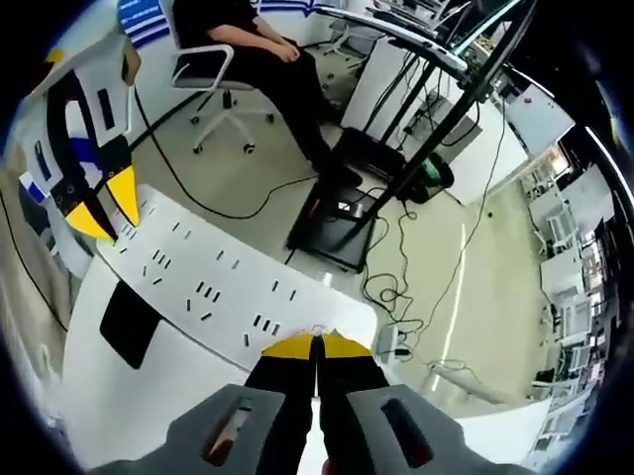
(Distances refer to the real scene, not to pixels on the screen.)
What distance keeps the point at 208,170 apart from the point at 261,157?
0.318 m

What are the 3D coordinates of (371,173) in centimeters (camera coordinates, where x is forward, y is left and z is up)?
(124.6, -35.4, 43.0)

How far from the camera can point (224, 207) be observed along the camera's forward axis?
0.968m

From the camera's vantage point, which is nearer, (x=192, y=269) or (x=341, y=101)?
(x=192, y=269)

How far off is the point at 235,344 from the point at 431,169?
1.207m

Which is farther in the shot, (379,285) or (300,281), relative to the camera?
(379,285)

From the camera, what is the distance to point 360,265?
932mm

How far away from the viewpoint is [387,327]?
89.1 centimetres

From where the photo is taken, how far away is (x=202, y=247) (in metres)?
0.126

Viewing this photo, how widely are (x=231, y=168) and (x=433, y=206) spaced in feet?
4.387

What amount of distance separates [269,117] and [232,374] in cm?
148.0

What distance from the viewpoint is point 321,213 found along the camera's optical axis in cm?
98.4

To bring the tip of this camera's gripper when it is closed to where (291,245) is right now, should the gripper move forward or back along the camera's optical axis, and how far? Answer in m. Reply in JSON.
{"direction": "forward", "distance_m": 0.817}

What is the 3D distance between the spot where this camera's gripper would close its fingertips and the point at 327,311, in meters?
0.011

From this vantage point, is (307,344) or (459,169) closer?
(307,344)

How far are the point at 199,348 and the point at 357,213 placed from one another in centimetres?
96.6

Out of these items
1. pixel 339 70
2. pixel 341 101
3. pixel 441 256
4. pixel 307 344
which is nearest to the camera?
pixel 307 344

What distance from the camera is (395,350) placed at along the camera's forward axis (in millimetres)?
783

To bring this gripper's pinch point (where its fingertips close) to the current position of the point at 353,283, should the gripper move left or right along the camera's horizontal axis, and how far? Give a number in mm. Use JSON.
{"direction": "right", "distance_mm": 161}

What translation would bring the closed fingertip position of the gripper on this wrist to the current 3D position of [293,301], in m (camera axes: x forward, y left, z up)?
(0.000, 0.026, 0.017)

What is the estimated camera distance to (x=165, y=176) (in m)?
0.935

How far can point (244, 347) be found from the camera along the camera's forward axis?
0.107 metres

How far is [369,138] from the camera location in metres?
1.239

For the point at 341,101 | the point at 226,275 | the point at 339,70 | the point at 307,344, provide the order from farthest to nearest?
the point at 339,70
the point at 341,101
the point at 226,275
the point at 307,344

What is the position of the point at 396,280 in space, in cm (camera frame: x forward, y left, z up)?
(100.9, -41.5, -20.3)

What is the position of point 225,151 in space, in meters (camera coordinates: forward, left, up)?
(1.089, 0.545, 0.538)

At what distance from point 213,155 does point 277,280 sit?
4.012 feet
